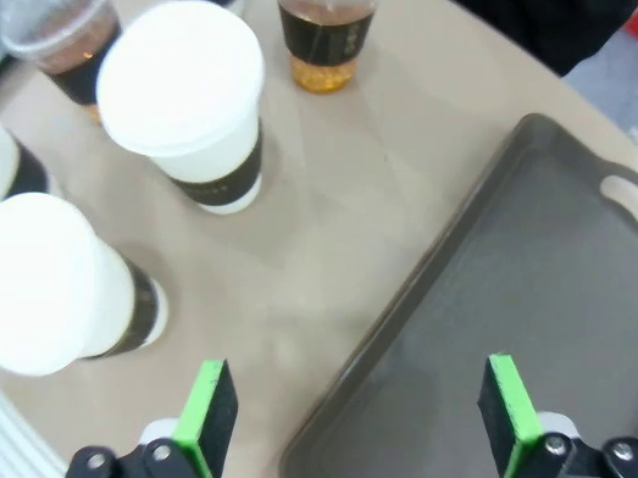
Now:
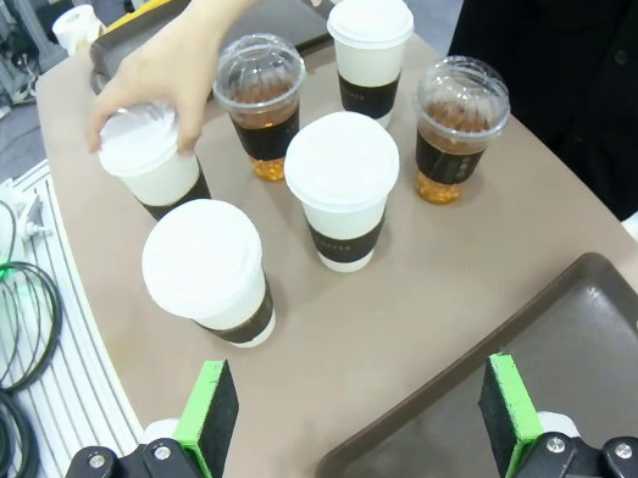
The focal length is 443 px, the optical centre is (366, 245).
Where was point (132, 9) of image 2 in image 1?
out of view
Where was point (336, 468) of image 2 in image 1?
[299, 461]
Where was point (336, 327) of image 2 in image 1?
[242, 286]
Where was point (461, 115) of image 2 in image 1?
out of view
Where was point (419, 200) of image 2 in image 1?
[302, 94]
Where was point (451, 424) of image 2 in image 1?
[418, 366]
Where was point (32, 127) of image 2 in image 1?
out of view
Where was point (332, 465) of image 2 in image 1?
[294, 460]
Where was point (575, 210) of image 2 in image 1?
[497, 65]
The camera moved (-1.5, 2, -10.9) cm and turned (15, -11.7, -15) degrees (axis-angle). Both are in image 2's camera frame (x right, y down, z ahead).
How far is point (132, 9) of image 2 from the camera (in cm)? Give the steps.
In image 1: out of view, so can't triangulate
Depth ≈ 197.9 cm
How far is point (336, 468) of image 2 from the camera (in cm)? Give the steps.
In image 1: (299, 461)
Lens distortion: too large to triangulate
Depth ≈ 36.7 cm
